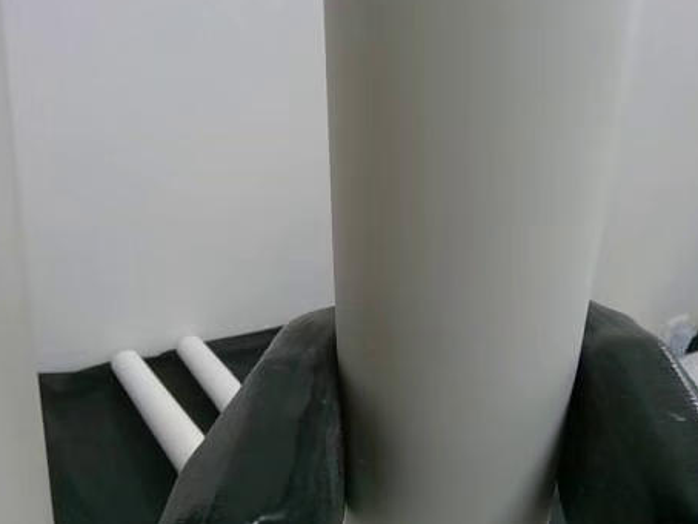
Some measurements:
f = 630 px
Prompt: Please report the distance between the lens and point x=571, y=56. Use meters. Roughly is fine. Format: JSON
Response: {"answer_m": 0.06}

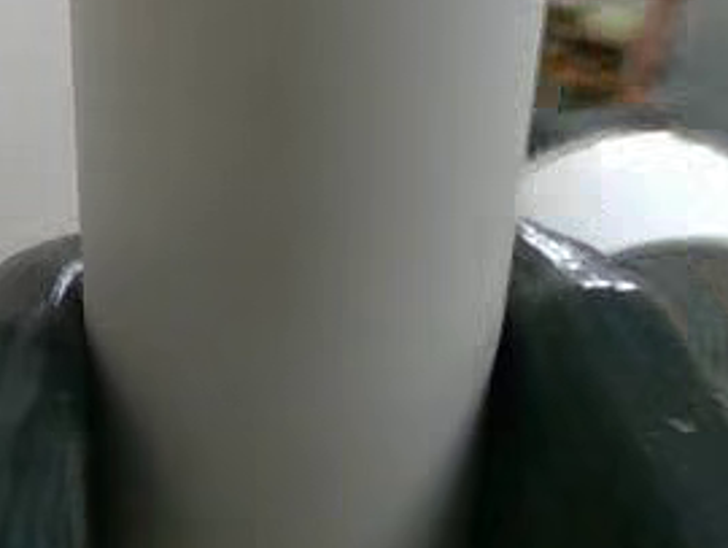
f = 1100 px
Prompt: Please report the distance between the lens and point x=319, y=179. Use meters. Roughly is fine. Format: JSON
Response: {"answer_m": 0.06}

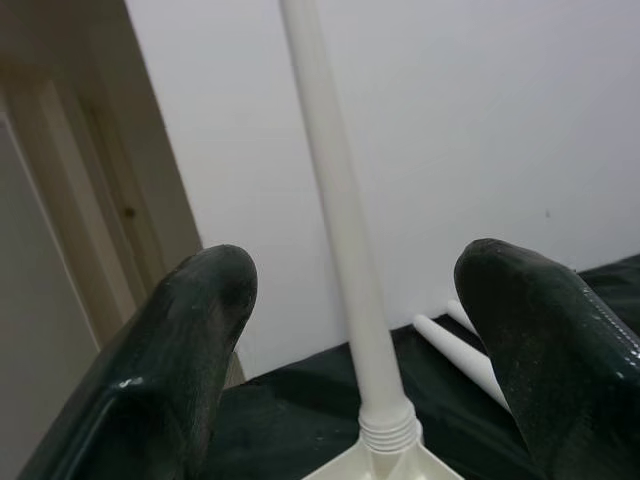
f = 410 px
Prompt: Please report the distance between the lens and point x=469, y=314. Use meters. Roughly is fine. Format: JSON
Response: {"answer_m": 0.10}

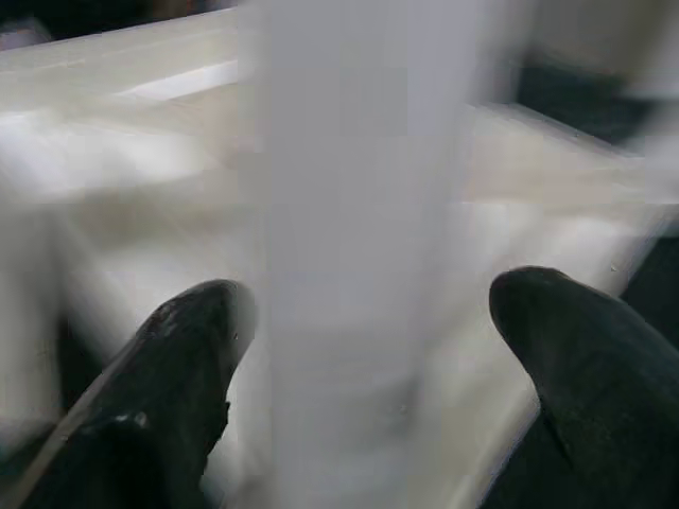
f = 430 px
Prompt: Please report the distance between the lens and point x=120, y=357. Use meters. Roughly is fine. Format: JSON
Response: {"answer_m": 0.07}

